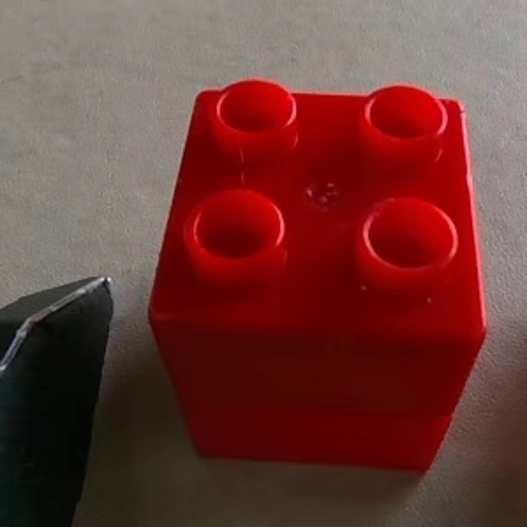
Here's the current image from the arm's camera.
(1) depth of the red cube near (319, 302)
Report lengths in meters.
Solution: 0.071
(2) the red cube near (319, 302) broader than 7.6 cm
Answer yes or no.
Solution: no
